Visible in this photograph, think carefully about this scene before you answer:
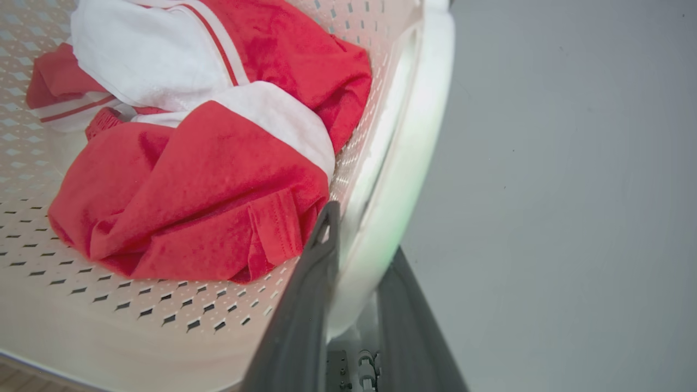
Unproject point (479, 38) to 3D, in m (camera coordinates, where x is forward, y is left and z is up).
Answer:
(0.372, -0.187, 0.217)

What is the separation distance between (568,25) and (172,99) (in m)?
0.544

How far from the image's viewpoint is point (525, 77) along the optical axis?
0.365 m

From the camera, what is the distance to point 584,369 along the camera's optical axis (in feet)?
1.063

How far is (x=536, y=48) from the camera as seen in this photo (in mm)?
379

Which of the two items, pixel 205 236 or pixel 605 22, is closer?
pixel 205 236

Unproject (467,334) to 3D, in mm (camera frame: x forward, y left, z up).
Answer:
(323, -148, -175)

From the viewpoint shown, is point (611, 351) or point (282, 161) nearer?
point (282, 161)

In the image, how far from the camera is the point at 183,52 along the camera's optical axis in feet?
0.629

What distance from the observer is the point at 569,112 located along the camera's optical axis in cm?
36.1

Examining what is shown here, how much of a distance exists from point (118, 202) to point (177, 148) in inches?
2.15

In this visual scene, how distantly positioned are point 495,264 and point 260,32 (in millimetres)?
357

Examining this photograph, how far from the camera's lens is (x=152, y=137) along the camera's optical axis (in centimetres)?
17.6

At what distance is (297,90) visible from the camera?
21.4 cm

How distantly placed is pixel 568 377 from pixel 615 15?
1.810 ft

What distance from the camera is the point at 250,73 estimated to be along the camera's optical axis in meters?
0.211

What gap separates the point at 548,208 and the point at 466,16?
0.951 feet

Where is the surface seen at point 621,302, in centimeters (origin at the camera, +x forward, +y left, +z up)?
(33.2, -36.2, -14.7)

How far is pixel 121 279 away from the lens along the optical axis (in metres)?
0.169

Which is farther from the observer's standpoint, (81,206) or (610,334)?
(610,334)

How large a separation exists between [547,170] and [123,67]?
0.464 m
